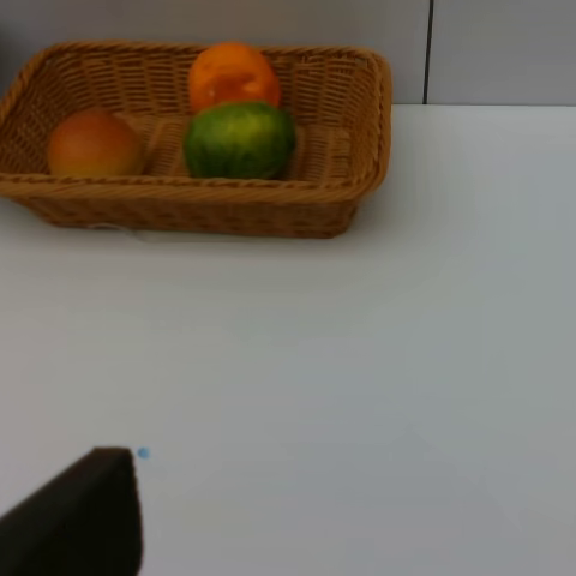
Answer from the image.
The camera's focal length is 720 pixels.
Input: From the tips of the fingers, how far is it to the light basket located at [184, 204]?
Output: 41.4 cm
